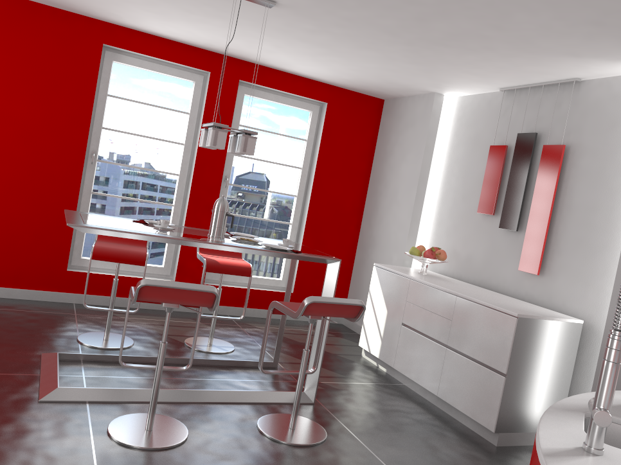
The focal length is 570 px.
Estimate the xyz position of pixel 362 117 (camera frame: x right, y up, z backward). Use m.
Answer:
(0.58, 1.28, -6.33)

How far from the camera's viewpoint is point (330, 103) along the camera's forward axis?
615 centimetres

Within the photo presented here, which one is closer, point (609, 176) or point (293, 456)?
point (293, 456)

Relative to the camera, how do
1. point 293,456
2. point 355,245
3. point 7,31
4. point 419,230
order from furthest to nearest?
point 355,245 > point 419,230 > point 7,31 > point 293,456

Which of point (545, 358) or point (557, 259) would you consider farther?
point (557, 259)

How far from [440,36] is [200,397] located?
2.84 metres

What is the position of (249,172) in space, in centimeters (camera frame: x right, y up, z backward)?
(-64, 63, -601)

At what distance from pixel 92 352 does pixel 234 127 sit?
2.75 meters

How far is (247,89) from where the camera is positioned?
5873 mm

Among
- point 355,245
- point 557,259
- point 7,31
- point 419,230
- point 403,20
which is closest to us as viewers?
point 403,20

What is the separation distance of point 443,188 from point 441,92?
93 cm

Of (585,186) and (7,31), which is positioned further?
(7,31)

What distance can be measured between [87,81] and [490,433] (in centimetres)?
440

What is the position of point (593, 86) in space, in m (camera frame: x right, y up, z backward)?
(2.07, 1.07, -4.16)

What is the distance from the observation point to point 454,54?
418 centimetres

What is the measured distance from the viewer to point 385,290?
5025mm

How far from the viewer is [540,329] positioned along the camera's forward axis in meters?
3.72

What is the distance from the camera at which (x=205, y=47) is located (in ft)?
17.9

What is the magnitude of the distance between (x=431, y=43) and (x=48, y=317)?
3731 millimetres

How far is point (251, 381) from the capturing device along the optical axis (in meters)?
4.09

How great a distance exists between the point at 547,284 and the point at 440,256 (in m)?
0.95

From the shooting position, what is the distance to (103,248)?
419 centimetres

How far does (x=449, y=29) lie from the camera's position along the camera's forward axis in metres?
3.67
